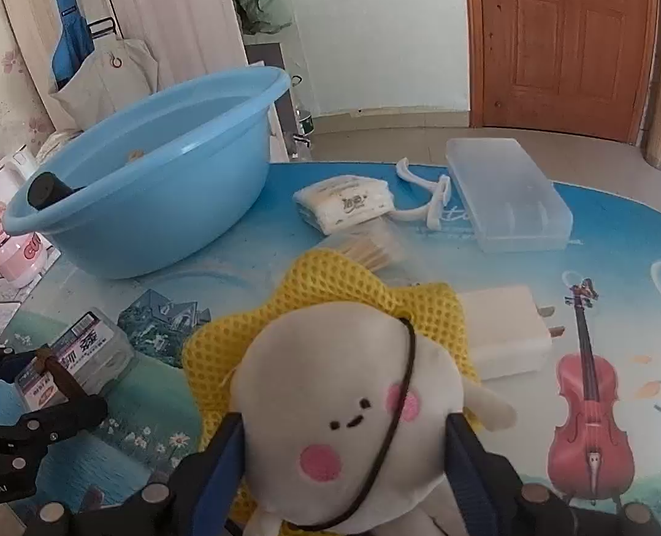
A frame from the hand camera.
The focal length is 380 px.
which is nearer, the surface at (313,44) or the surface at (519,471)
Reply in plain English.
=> the surface at (519,471)
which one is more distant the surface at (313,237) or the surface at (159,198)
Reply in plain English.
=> The surface at (313,237) lies farther out.
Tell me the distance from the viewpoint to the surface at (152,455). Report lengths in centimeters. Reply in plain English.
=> 15.3 centimeters.
